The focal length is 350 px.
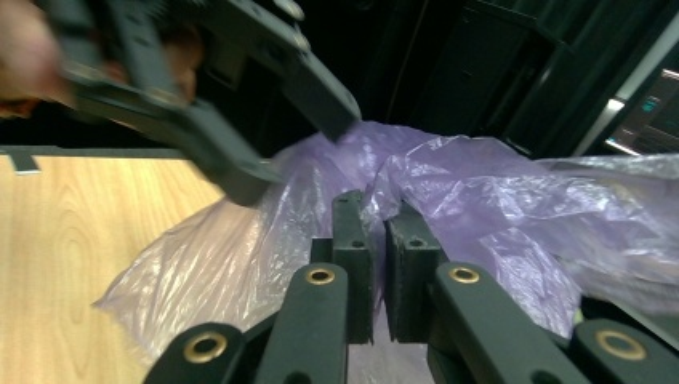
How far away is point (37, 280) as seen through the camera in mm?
306

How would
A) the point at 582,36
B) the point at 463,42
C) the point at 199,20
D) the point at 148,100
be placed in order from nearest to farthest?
the point at 148,100
the point at 199,20
the point at 463,42
the point at 582,36

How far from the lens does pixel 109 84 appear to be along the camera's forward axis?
0.109 meters

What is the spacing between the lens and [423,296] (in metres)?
0.079

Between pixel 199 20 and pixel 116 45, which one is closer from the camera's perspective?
pixel 116 45

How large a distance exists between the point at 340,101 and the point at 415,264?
100 millimetres

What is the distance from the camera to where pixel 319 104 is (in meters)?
0.163

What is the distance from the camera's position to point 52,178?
1.364ft

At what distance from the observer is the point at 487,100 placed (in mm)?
1452

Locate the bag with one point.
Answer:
[481, 199]

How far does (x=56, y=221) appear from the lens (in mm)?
366

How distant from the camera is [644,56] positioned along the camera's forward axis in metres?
1.601

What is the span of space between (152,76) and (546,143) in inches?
84.94

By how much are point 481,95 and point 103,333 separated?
59.36 inches

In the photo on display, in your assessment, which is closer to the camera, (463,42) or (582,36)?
(463,42)

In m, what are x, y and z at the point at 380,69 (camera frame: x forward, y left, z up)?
(1.474, -0.176, 0.519)

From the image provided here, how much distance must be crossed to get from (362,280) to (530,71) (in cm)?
168.8

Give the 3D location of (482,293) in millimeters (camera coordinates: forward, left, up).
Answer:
(64, -27, -19)
